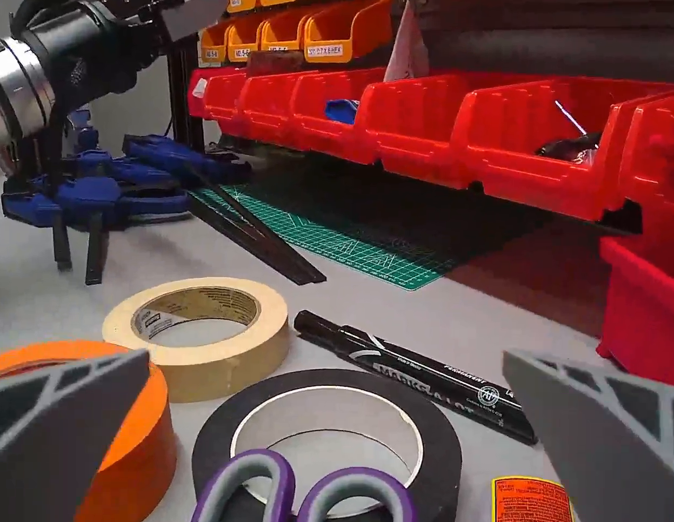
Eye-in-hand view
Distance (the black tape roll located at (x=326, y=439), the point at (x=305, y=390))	2.6 centimeters
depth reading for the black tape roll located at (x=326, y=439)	25.8 centimeters
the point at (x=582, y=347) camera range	33.4 centimeters
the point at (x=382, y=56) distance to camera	61.3 centimeters
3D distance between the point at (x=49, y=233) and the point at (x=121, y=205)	8.6 centimeters
